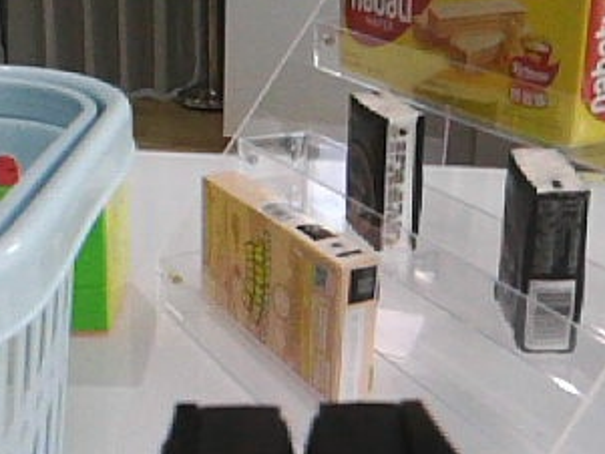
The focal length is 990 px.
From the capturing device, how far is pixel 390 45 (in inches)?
21.93

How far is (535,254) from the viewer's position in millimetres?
408

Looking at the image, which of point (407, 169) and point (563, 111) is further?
point (407, 169)

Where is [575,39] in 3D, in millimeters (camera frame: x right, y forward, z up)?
(122, 446, 84)

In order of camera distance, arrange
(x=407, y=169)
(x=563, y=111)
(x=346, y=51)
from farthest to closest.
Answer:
(x=346, y=51) → (x=407, y=169) → (x=563, y=111)

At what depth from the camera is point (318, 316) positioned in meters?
0.497

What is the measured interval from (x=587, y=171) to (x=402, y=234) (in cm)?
10.0

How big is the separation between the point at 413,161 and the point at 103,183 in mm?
234

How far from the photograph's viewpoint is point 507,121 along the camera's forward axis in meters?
0.494

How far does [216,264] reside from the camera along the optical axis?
0.592 metres

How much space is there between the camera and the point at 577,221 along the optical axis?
1.315 feet

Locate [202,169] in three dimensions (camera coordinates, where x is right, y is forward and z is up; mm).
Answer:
(-90, 885, 52)

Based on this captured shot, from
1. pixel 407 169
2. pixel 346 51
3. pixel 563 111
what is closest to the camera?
pixel 563 111

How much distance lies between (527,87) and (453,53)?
5.4 centimetres

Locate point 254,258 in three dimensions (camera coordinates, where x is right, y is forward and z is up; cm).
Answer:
(-2.7, 54.8, -1.7)

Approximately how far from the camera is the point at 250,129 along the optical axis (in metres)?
0.618

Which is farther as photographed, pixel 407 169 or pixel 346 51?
pixel 346 51

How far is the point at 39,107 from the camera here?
38.1 centimetres

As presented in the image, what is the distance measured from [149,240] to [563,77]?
356 millimetres

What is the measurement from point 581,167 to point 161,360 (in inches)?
9.88

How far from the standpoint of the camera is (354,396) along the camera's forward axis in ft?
1.653

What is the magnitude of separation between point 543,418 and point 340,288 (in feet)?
0.443
